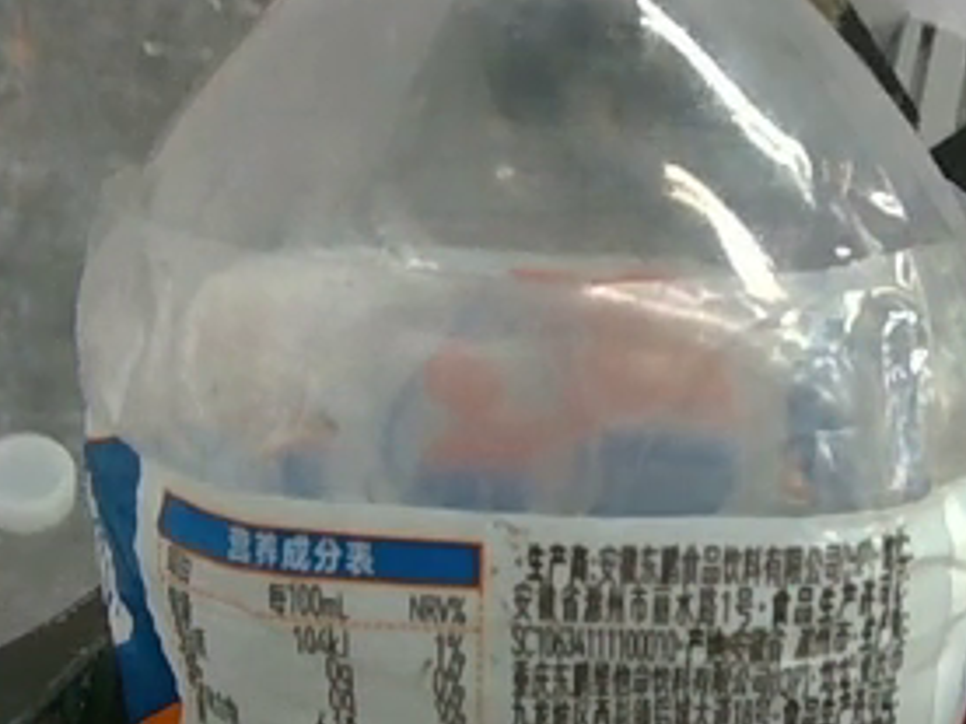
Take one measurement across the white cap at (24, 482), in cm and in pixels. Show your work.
Real span ≈ 3.4 cm
Opposite edges: (24, 435), (24, 533)
Span in pixels = 533 - 435 = 98 px
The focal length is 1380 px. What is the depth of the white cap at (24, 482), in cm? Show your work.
Depth = focal length * real span / span in pixels = 1380 * 3.4 / 98 = 47.9 cm
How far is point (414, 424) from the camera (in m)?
0.08
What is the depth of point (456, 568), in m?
0.08
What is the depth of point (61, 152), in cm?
55.2
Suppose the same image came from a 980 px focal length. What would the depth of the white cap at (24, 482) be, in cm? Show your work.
Depth = focal length * real span / span in pixels = 980 * 3.4 / 98 = 34.0 cm
